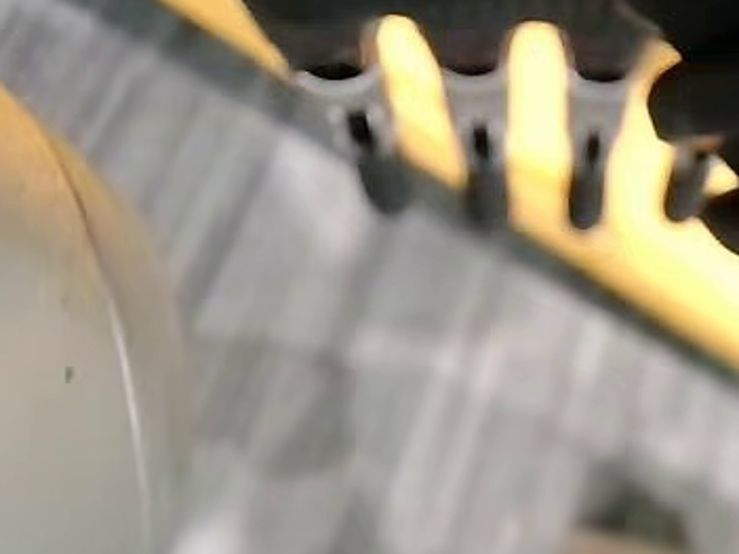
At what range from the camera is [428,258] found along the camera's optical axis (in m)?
0.638

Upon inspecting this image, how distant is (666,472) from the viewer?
70.2cm

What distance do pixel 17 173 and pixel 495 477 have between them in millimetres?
552

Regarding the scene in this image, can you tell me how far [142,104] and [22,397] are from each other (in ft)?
1.524

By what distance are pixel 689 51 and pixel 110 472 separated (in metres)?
0.145

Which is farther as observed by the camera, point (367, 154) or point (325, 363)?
point (325, 363)

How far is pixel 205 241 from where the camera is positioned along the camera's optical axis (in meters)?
0.561

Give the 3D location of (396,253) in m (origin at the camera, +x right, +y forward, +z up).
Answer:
(0.030, 0.625, 0.022)

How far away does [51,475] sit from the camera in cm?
13.8

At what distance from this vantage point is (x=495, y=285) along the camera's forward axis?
662mm

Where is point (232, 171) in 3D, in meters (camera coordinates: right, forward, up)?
(-0.106, 0.579, 0.085)

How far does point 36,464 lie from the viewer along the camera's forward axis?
5.34 inches

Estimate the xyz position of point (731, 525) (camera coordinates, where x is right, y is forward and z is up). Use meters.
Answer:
(0.473, 0.728, -0.325)

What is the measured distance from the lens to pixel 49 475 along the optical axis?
0.452 feet

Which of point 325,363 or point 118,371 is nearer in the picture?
point 118,371

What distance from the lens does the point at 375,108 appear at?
0.433 feet

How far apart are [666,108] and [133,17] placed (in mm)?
576

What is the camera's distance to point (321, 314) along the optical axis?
587 millimetres

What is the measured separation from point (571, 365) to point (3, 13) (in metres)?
0.570

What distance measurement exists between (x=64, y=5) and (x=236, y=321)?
258 mm

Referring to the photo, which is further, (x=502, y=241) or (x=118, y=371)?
(x=502, y=241)
